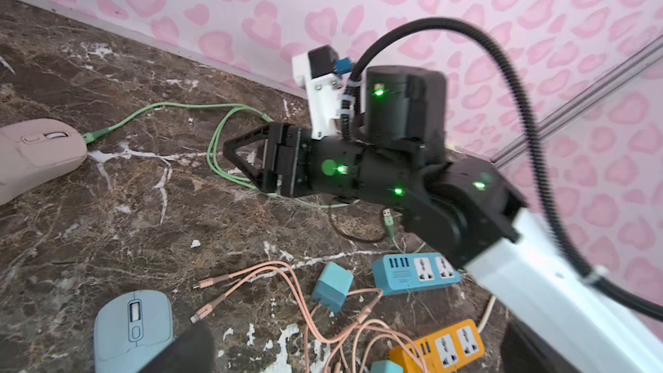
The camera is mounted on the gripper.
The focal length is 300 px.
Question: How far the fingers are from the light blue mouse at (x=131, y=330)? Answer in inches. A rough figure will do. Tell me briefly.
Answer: Roughly 11 inches.

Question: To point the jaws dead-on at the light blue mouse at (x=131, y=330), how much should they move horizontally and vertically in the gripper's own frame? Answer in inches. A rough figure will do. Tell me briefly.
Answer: Shift 8 inches to the left and 6 inches down.

